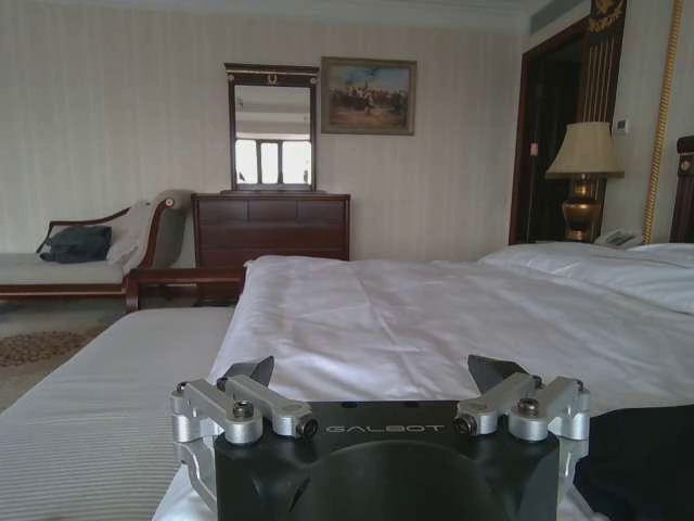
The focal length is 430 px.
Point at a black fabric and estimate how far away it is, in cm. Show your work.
Pixel: (73, 244)
Edge pixels: (46, 244), (110, 244)
Size in the image = 110 − 46 = 64 px
True size ≈ 41.5 cm
Distance = focal length × true size ÷ size in the image = 430 × 41.5 ÷ 64 = 278.8 cm
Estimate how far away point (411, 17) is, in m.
3.498
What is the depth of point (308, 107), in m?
3.454
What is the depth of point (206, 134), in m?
3.415
